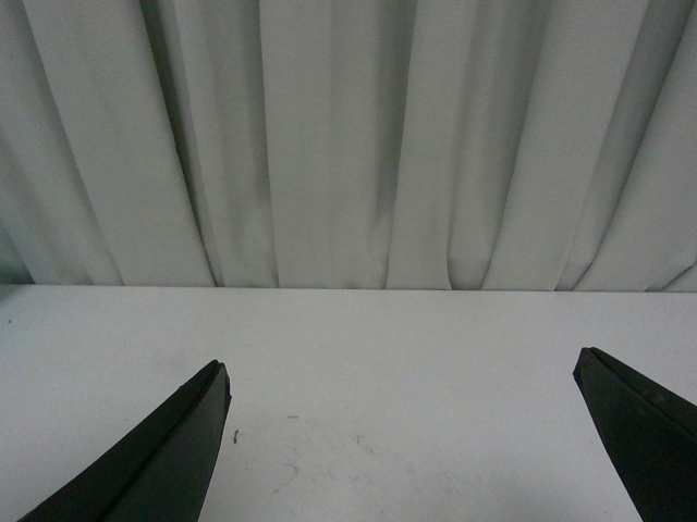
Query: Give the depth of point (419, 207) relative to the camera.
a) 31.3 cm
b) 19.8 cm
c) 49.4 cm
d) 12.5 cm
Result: c) 49.4 cm
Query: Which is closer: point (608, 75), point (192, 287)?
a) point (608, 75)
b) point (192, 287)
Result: a) point (608, 75)
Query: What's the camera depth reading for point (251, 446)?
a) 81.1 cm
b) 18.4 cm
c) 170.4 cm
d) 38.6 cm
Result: d) 38.6 cm
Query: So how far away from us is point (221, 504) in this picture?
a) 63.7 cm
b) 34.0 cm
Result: b) 34.0 cm
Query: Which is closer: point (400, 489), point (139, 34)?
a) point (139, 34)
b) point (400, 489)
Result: b) point (400, 489)
